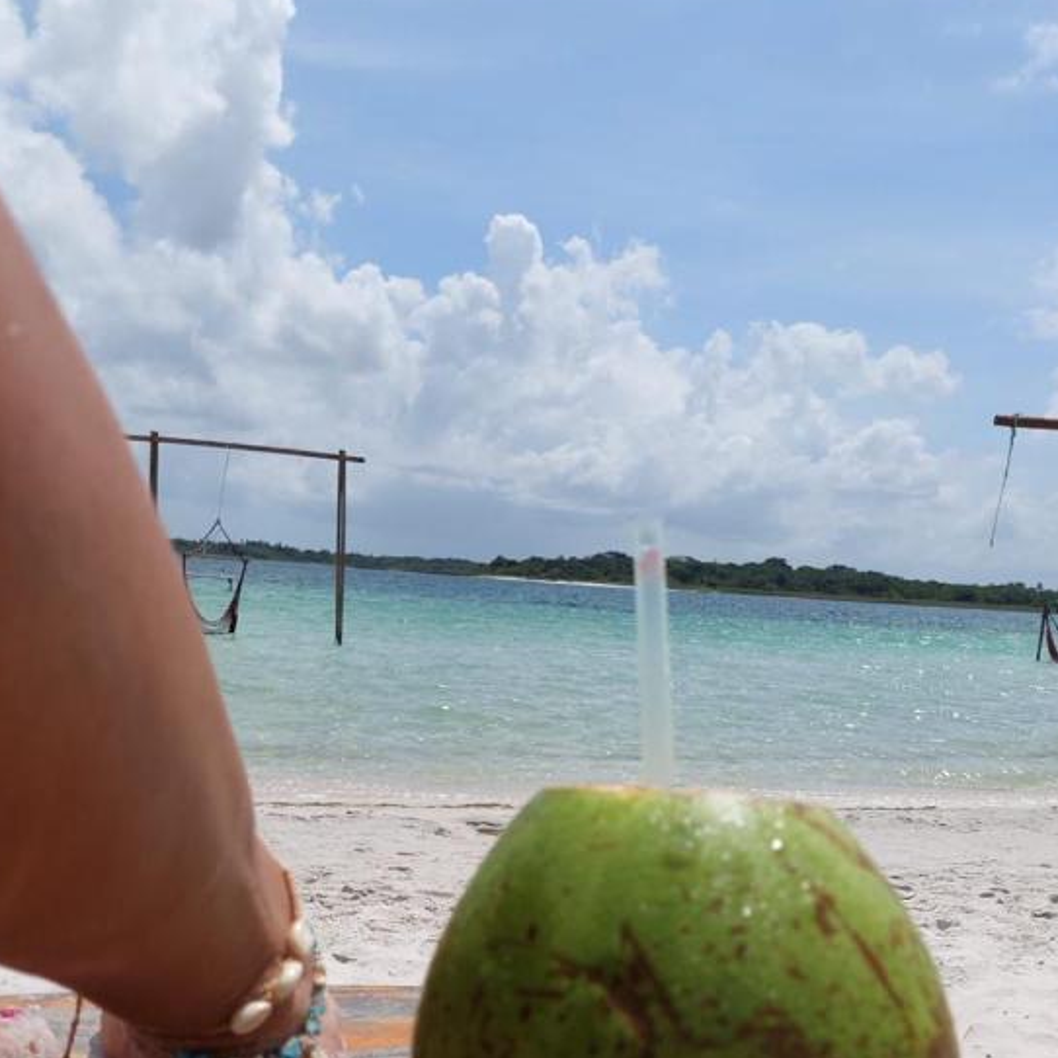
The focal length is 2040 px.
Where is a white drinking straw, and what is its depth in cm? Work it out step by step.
Position in the image: (652, 658)
Edge pixels: (649, 520), (658, 785)
Span in pixels = √((658 - 649)² + (785 - 520)²) = 265 px
True span ≈ 8.5 cm
Depth = focal length × true span / span in pixels = 2040 × 8.5 / 265 = 65.4 cm
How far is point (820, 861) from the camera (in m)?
0.635
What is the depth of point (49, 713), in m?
0.549
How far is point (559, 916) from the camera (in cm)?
62.8
